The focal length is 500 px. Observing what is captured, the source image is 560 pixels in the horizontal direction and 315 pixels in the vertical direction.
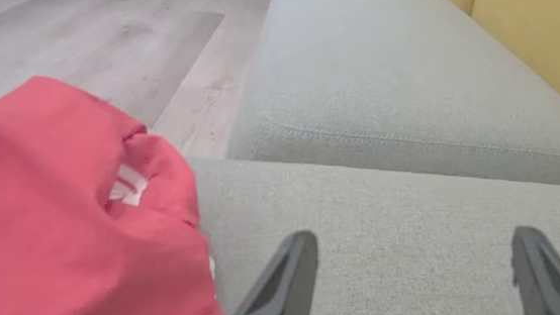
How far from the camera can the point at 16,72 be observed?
5.218ft

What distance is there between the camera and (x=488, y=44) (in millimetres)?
1027

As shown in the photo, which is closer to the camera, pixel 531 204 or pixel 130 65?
pixel 531 204

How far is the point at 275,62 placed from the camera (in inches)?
31.51

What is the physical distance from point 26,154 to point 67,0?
7.380ft

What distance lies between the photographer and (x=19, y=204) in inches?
10.29

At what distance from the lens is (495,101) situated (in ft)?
2.262

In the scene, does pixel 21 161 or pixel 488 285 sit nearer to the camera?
pixel 21 161

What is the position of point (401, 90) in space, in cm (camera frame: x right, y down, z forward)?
(17.1, -9.7, 69.4)

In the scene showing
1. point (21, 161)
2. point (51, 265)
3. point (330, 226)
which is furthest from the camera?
point (330, 226)

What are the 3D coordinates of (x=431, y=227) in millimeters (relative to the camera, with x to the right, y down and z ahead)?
(115, 54, 368)

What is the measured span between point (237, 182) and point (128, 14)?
1950 mm

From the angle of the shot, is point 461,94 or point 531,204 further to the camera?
point 461,94

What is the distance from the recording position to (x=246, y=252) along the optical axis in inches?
13.30

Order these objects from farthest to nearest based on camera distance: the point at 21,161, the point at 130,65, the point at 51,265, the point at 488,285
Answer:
1. the point at 130,65
2. the point at 488,285
3. the point at 21,161
4. the point at 51,265

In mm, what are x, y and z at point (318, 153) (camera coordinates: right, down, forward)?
(49, -4, 618)

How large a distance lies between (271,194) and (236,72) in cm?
138.8

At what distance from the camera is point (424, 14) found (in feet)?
3.790

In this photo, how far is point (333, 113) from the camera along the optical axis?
0.644 meters

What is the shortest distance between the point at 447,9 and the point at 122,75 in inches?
38.10

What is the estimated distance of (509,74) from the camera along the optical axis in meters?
0.839

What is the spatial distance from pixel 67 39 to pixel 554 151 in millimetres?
1685

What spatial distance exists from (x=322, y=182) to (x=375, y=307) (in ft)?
0.550
